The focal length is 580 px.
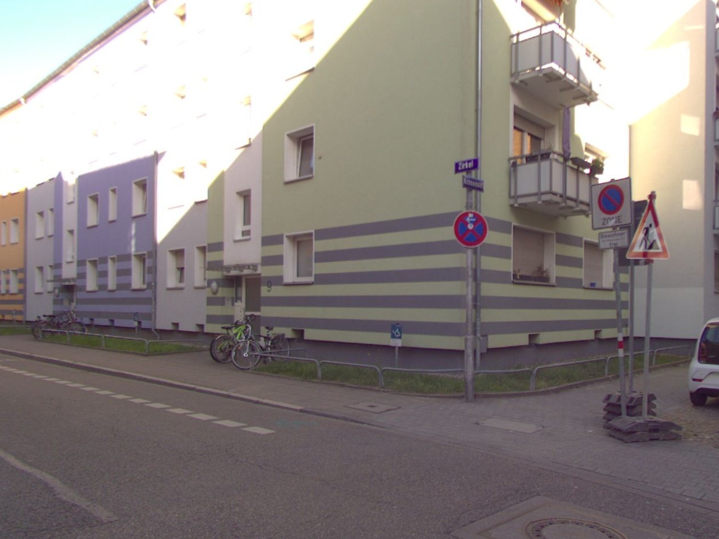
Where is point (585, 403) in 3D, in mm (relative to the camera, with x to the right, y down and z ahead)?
(3856, 2213, 9449)

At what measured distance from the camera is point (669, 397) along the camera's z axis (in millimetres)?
10097

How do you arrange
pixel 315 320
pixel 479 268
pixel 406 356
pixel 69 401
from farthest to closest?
pixel 315 320 > pixel 406 356 > pixel 479 268 > pixel 69 401

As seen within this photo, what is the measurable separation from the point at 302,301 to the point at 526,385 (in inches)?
265

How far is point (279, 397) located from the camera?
10531 mm

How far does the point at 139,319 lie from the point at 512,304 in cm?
1495

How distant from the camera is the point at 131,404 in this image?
32.8ft

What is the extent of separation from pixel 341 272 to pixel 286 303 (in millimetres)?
2293

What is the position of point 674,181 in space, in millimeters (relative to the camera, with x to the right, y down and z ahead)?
(9830, -2675, 17351)

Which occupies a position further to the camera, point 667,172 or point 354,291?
point 667,172

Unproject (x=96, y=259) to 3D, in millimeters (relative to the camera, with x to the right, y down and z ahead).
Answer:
(-11218, -365, 25648)

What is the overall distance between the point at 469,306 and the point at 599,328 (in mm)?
6715

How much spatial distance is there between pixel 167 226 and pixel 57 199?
1148 cm

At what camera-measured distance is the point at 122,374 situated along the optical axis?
14059 mm

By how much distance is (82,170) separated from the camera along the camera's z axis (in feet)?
88.9

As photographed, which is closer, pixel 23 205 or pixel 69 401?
pixel 69 401

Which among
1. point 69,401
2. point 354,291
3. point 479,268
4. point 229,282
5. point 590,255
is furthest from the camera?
point 229,282

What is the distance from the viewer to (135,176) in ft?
75.8

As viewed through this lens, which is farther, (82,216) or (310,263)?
(82,216)

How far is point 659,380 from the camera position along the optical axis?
1257cm

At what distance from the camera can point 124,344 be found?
68.6ft

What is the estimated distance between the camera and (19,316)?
32.9 meters

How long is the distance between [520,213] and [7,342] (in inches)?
895
